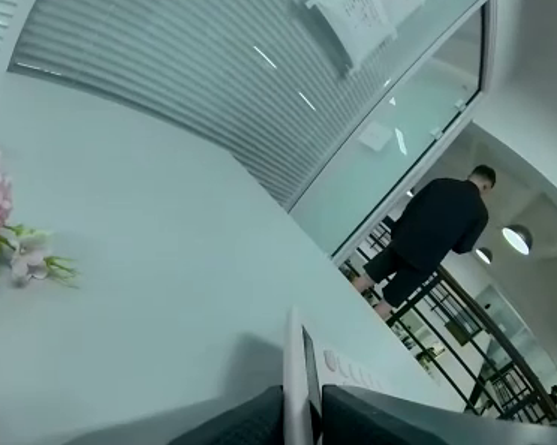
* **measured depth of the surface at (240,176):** 55.4 cm.
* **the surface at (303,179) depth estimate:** 112.8 cm.
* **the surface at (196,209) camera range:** 28.0 cm.
